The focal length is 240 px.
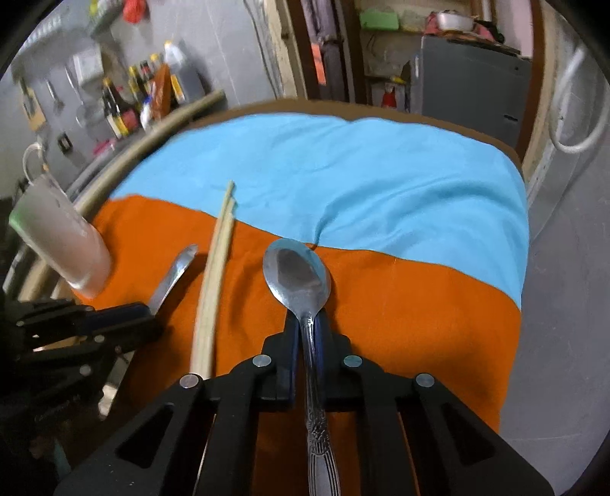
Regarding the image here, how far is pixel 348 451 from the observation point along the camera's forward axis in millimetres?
83

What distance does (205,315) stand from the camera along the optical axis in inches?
5.29

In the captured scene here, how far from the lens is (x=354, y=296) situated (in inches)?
5.23

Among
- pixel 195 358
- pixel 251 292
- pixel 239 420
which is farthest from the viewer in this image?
pixel 251 292

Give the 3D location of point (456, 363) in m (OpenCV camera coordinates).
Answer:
(0.083, 0.058, 0.096)

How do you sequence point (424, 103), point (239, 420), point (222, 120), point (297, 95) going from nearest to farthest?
1. point (239, 420)
2. point (222, 120)
3. point (297, 95)
4. point (424, 103)

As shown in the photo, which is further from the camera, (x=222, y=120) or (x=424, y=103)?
(x=424, y=103)

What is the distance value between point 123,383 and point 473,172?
31.5 centimetres

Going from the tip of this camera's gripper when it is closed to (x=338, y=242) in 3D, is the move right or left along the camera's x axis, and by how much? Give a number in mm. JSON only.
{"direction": "right", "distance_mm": 23}

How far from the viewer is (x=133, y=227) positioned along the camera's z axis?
0.21m

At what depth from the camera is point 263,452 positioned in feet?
0.28

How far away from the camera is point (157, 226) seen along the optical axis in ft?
0.66

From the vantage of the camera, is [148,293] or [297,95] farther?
[297,95]

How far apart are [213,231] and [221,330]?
0.285ft

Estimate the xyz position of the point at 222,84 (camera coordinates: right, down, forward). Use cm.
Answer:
(-25.6, -54.1, 56.9)

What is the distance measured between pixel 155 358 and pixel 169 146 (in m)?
0.32

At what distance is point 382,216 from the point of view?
15.5cm

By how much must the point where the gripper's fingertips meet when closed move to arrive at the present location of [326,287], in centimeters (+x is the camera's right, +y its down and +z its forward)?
(1.2, -1.8, -0.1)

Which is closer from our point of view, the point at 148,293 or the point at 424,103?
the point at 148,293

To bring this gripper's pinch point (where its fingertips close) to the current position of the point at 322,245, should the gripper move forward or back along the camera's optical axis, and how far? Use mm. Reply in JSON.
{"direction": "forward", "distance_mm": 29}

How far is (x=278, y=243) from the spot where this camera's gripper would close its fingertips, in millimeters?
50

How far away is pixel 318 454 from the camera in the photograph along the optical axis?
0.212 ft

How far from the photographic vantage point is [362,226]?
0.15 m

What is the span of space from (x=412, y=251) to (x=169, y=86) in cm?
80.7

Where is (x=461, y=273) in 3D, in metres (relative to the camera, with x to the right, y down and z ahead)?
(0.101, 0.012, 0.125)

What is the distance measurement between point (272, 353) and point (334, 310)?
0.05 metres
